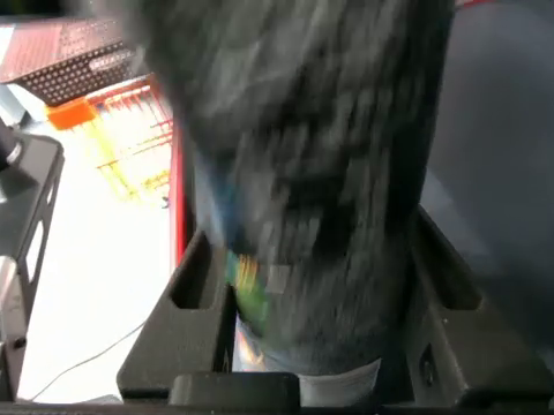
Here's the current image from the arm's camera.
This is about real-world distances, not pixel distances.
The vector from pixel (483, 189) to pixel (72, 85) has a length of 66.5 cm.
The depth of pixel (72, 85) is 64.5 cm.
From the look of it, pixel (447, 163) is 23.0 cm from the camera.
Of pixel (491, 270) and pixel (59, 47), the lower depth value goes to pixel (491, 270).
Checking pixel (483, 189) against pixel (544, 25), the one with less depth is pixel (483, 189).
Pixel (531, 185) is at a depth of 20.9 cm.
